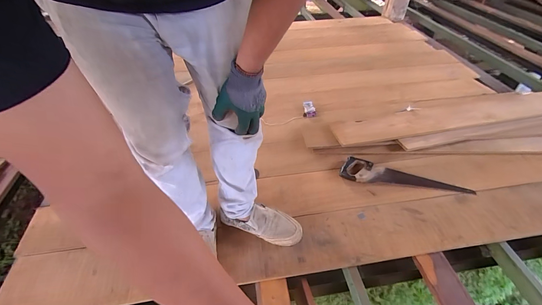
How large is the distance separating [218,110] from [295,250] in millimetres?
487

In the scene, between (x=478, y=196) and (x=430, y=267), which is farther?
(x=478, y=196)

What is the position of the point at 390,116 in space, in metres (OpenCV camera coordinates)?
(0.546, -0.163, 1.215)

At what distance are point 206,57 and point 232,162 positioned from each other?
0.932 ft

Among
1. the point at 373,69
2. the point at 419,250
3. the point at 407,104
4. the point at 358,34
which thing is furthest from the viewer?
the point at 358,34

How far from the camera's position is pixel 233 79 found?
1.756ft

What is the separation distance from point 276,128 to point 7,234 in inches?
75.63

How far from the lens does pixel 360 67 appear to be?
5.476 ft

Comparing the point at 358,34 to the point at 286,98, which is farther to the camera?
the point at 358,34

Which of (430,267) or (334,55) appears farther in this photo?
(334,55)

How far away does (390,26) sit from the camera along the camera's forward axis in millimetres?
2075

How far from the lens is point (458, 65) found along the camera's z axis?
1614 millimetres

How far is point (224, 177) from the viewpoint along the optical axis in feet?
2.44

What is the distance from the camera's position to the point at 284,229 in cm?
81.0

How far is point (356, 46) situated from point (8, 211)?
8.070 ft

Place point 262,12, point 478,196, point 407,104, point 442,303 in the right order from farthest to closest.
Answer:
point 407,104
point 478,196
point 442,303
point 262,12

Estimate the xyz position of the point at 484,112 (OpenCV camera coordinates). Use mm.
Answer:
(995, -185, 1245)

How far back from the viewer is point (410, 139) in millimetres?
1086

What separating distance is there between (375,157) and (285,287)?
1.949 feet

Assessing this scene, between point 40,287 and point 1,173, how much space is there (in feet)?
1.96

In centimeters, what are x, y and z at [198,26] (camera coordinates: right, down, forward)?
(-13.7, -23.9, 50.3)

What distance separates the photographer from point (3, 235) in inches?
67.31

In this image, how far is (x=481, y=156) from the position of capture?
1086mm
